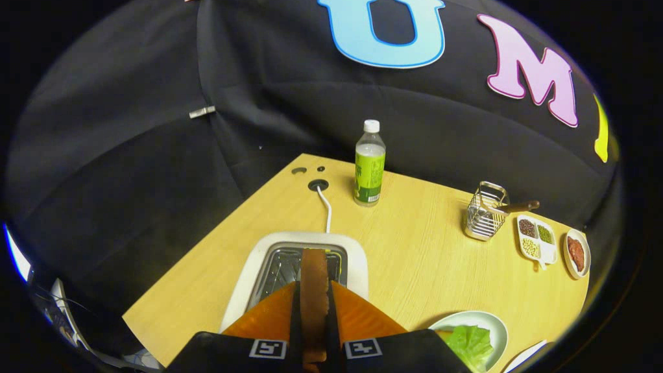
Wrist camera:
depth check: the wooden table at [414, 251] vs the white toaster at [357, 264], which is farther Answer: Farther: the wooden table
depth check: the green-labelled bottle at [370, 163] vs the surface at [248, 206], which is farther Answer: Farther: the surface at [248, 206]
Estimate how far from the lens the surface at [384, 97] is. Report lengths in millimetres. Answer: 507 mm, roughly.
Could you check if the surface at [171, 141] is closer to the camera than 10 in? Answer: No.
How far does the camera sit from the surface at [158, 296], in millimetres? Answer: 262 mm, roughly.
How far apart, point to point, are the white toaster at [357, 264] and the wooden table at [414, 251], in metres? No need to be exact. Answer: The distance is about 0.25 m.
